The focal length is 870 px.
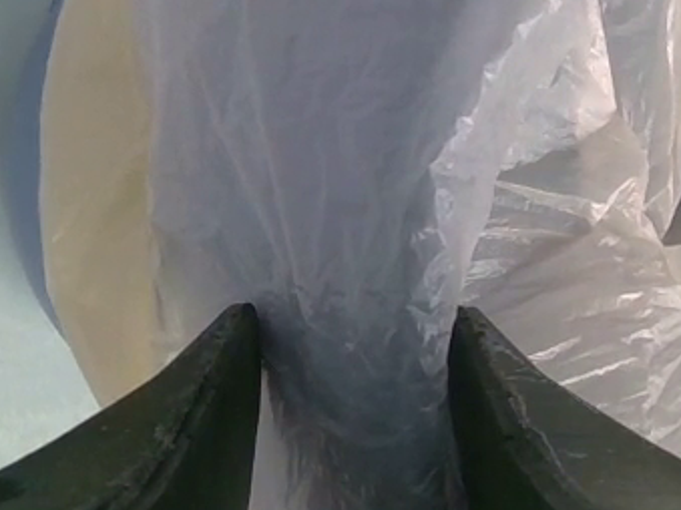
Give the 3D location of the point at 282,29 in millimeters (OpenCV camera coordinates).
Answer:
(-8, -32, 122)

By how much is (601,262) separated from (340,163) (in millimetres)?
83

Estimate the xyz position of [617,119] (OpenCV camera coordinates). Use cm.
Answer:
(5.7, -2.8, 17.5)

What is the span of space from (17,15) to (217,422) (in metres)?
0.28

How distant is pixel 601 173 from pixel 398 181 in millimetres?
80

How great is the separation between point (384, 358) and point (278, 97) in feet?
0.13

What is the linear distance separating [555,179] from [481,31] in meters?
0.07

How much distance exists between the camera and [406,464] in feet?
0.41

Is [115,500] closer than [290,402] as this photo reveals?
Yes

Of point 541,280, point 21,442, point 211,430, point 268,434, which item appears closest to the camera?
point 211,430

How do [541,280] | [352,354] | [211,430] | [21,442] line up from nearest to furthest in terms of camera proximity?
[211,430] < [352,354] < [541,280] < [21,442]

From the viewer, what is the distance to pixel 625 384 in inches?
7.27

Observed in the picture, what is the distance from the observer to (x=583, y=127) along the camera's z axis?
0.560ft

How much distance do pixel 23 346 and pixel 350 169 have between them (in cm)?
27.8

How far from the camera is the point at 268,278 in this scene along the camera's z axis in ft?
0.43

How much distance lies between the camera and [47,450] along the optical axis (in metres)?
0.09

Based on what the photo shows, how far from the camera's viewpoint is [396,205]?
4.32 inches

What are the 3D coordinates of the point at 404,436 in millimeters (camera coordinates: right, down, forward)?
(9, 25, 122)

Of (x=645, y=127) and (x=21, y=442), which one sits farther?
(x=21, y=442)

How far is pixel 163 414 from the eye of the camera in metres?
0.10

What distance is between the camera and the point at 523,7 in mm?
108

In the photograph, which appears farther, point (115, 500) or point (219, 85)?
point (219, 85)

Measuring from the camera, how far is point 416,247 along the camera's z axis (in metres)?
0.11
